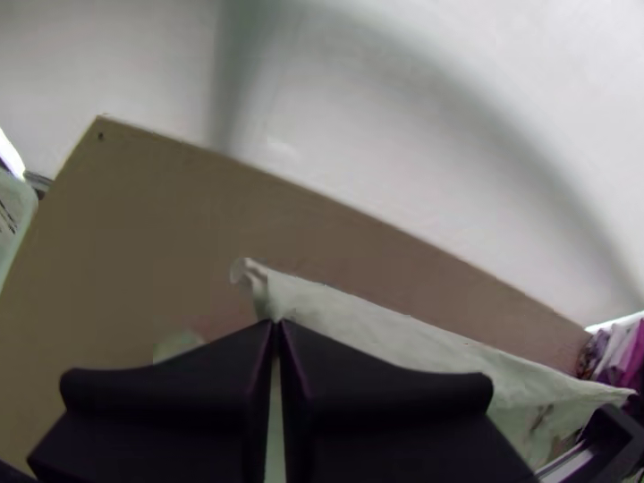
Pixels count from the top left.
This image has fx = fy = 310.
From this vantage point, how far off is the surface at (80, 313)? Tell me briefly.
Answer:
It's 19.4 centimeters away.
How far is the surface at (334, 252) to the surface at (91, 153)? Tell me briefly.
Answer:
Roughly 27.2 centimeters in a straight line.
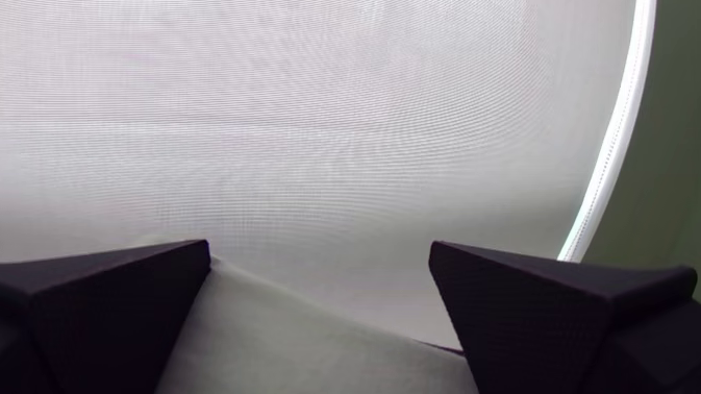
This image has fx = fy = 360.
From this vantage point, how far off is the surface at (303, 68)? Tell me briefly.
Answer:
It's 22.2 centimeters away.
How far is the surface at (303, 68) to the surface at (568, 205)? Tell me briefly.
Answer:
Roughly 40.1 centimeters in a straight line.
